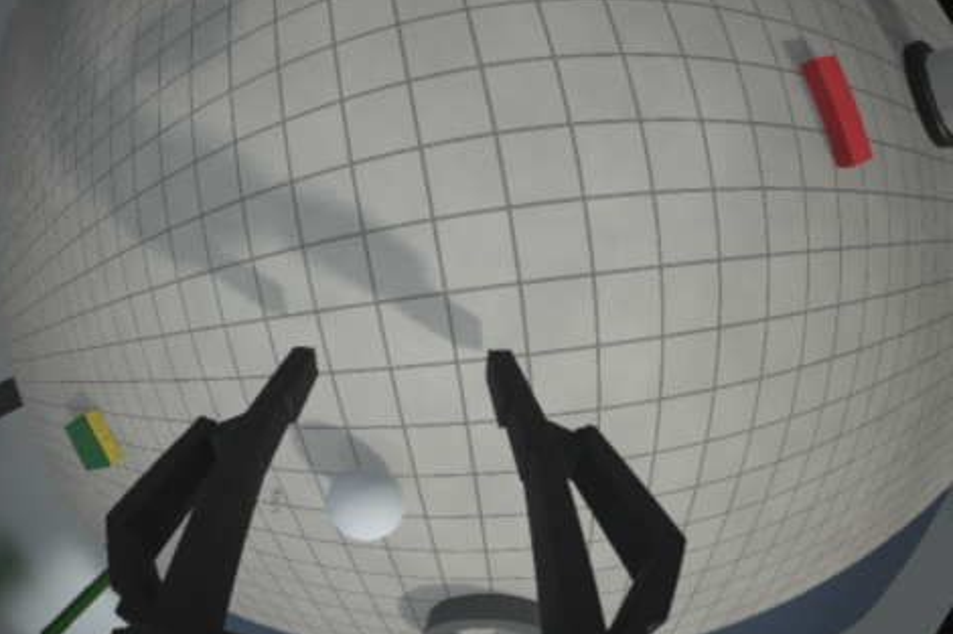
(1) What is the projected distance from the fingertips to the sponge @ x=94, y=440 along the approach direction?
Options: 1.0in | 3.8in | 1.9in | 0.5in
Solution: 1.9in
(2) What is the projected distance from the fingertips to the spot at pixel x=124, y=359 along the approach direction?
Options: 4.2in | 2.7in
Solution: 2.7in
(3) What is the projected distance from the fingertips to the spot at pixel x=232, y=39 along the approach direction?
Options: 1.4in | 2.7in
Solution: 2.7in
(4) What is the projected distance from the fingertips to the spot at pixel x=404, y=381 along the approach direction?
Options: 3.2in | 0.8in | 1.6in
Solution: 0.8in
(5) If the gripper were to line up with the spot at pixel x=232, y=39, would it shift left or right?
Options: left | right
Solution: left
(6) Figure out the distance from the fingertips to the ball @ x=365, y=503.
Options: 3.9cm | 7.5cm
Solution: 7.5cm
